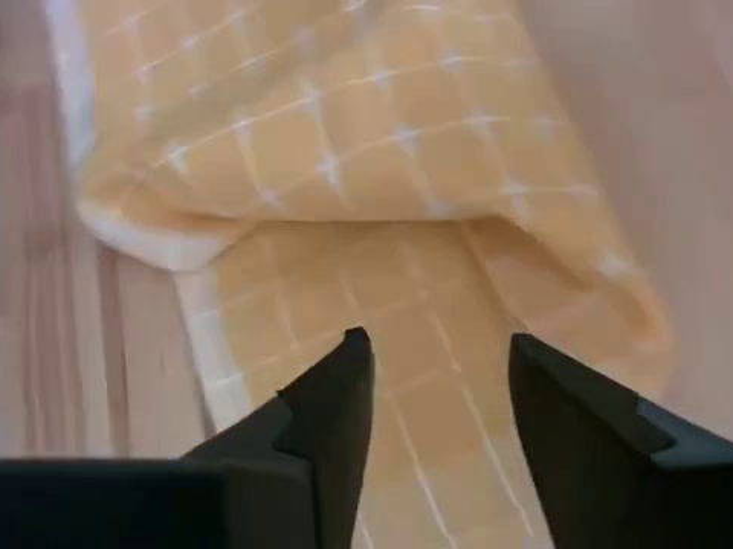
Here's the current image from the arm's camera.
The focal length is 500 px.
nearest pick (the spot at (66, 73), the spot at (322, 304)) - The spot at (322, 304)
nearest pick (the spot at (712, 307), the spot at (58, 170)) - The spot at (712, 307)
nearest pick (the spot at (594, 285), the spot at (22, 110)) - The spot at (594, 285)
